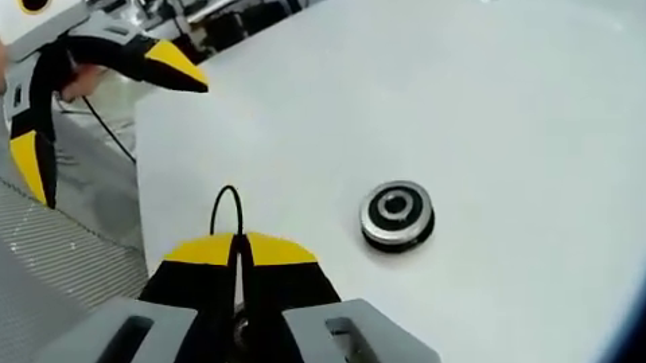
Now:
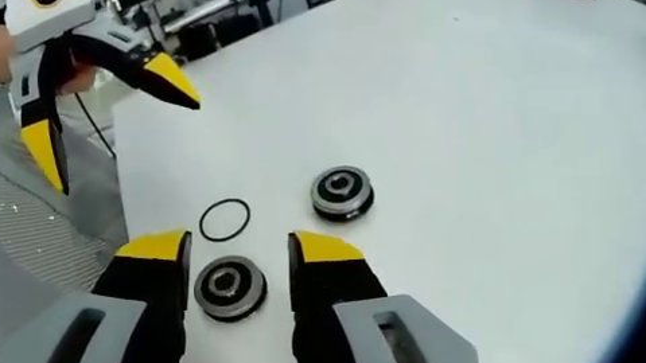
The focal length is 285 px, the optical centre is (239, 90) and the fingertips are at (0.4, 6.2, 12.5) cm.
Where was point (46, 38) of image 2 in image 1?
[40, 44]
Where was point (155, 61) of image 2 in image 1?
[156, 48]
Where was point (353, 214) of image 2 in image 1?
[410, 243]
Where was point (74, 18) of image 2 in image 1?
[66, 20]
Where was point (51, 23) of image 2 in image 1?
[43, 28]
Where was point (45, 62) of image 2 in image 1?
[38, 70]
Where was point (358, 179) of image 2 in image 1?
[418, 199]
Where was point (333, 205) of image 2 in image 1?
[387, 233]
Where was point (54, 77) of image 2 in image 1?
[51, 83]
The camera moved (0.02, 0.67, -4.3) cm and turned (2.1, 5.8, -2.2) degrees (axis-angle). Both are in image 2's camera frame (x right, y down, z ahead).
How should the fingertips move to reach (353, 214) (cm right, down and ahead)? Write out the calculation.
In image 1: (410, 243)
Lens distortion: too large to triangulate
Depth ~ 16.0 cm
Right of the camera ~ 7.3 cm
Down from the camera ~ 7.9 cm
From the fingertips = (right, down, depth) - fingertips = (7.3, 7.9, 16.0) - (0.4, 6.2, 12.5) = (6.9, 1.7, 3.5) cm
Between the fingers? no
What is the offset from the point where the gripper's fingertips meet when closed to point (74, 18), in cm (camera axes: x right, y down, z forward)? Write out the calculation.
In image 1: (66, 20)
Lens distortion: noticeable, but triangulation still works here
Without the rotation = (66, 20) rotated by (-2.1, -5.8, 2.2) degrees = (29, 19)
Shift in x = 29 - 74 = -45 px
Pixels from centre = 29 - 239 = -210 px
Depth = (focal length * move right - pixels from centre * move ahead) / shift = (285 * 0.02 - (-210) * (-4.3)) / (-45) = (5.7 - 903) / (-45) = -897.3 / (-45) = 19.9 cm
Right of the camera ~ -13.5 cm
Down from the camera ~ -5.9 cm
From the fingertips = (right, down, depth) - fingertips = (-13.5, -5.9, 19.9) - (0.4, 6.2, 12.5) = (-13.9, -12.1, 7.4) cm
Between the fingers? no
